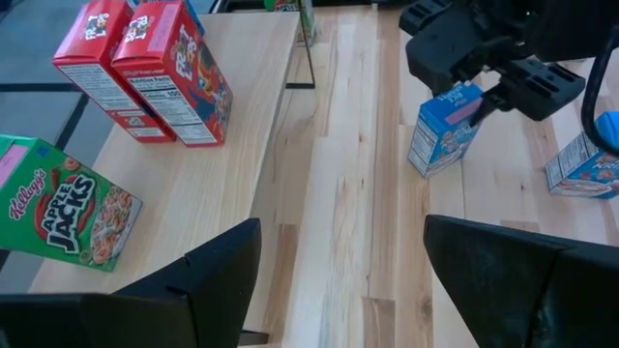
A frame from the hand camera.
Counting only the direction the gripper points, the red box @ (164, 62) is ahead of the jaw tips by 0.155 m.
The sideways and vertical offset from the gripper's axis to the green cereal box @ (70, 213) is 0.199 m left and 0.053 m down.
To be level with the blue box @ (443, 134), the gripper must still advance 0.258 m.
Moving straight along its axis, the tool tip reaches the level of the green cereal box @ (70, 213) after 0.119 m.
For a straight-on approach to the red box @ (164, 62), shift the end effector 0.123 m left and 0.057 m up.
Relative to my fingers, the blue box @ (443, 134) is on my right.
